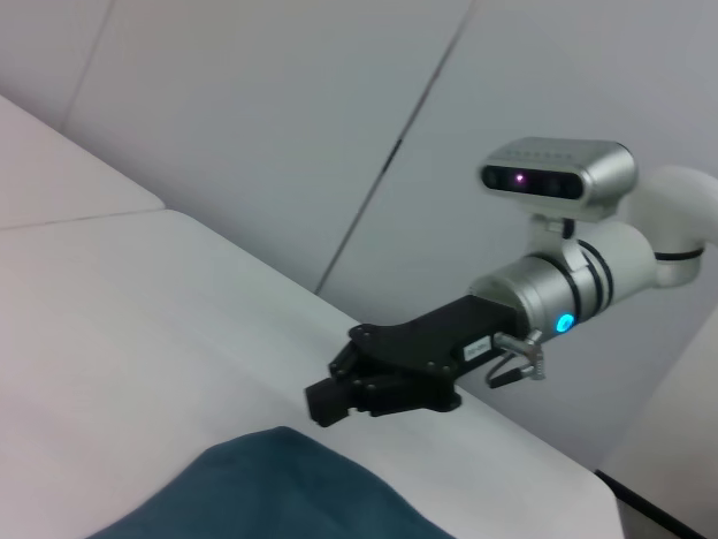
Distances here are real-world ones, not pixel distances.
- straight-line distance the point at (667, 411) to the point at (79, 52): 238.7 centimeters.
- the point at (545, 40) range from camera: 73.1 centimeters.
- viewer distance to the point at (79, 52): 87.6 centimeters.
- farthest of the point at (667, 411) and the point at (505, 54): The point at (667, 411).
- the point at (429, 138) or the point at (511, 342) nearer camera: The point at (511, 342).
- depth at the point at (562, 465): 72.9 centimeters.
